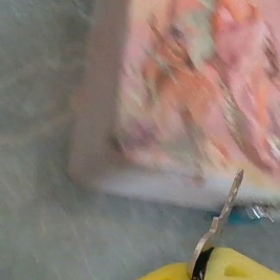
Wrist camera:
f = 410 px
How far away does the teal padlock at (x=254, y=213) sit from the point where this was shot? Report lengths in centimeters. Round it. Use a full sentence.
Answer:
The teal padlock at (x=254, y=213) lies at roughly 27 cm from the camera.
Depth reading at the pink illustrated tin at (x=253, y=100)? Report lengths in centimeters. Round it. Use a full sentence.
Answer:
The pink illustrated tin at (x=253, y=100) is at a depth of 25 cm.
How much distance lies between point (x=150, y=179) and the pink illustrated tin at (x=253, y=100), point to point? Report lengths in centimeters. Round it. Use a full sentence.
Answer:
The real-world distance between point (x=150, y=179) and the pink illustrated tin at (x=253, y=100) is approximately 8 cm.
